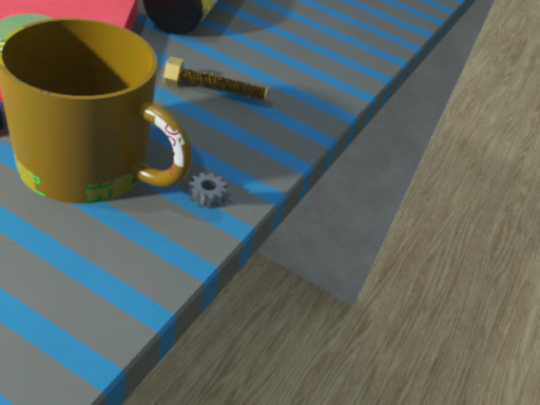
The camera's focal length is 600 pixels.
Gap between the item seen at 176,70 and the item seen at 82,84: 66 mm
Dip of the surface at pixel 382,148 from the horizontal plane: 90 deg
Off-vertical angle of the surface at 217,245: 90 deg
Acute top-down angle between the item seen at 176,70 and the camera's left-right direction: 8 deg
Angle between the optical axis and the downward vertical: 48 deg
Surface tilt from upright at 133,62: 2 deg
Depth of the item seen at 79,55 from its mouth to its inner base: 75 mm
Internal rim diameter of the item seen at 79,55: 80 mm
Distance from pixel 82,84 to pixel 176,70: 85 mm
